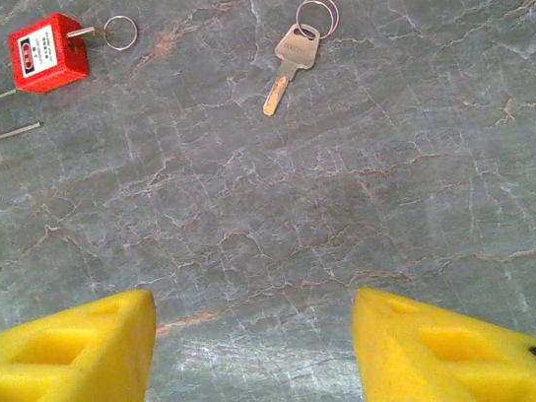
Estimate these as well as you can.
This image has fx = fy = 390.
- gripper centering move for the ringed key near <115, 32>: left 90 mm and up 39 mm
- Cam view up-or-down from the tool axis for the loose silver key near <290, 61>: up
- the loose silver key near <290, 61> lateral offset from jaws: right 20 mm
